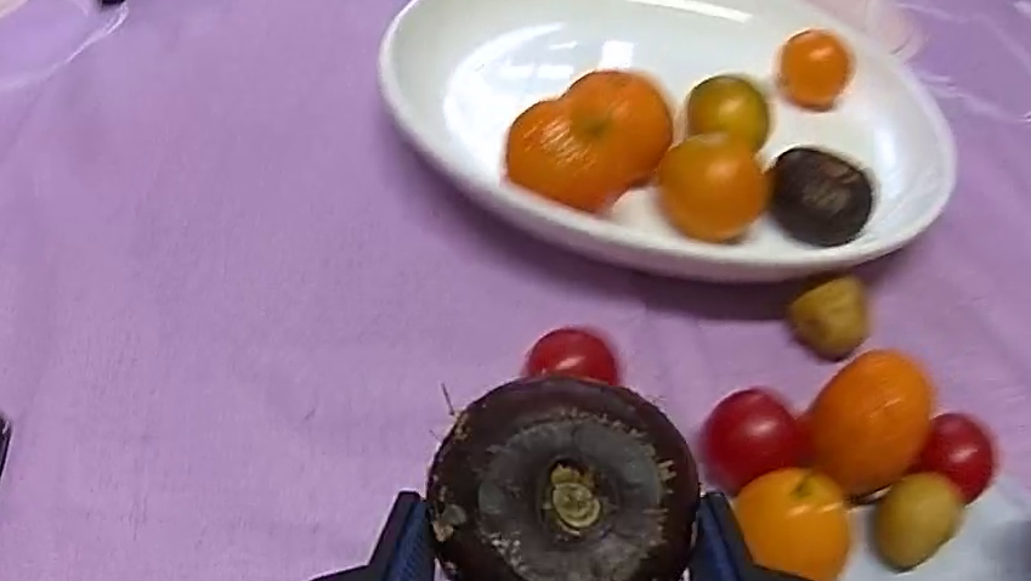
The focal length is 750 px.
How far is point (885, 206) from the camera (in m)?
0.295
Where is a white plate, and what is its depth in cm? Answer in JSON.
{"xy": [485, 43], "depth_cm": 34.8}
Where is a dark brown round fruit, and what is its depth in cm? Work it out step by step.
Location: (559, 486)
Edge pixels: (429, 509), (695, 509)
Apparent size = 695 - 429 = 266 px
True size ≈ 4.1 cm
Distance = focal length · true size / apparent size = 750 · 4.1 / 266 = 11.6 cm
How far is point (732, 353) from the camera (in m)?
0.248
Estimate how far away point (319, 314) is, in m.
0.239
